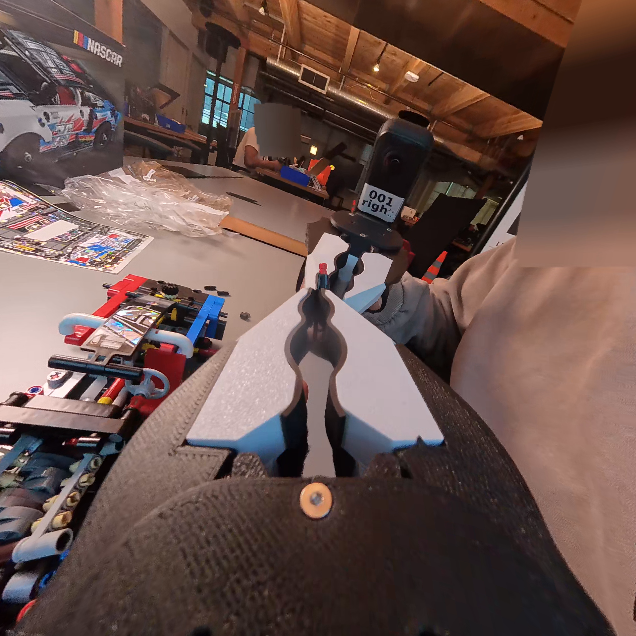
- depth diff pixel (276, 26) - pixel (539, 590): 489.1 centimeters
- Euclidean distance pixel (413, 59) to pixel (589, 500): 621.6 centimeters
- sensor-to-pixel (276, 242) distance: 65.7 centimeters
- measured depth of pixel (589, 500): 16.1 centimeters
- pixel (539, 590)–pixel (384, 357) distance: 5.7 centimeters
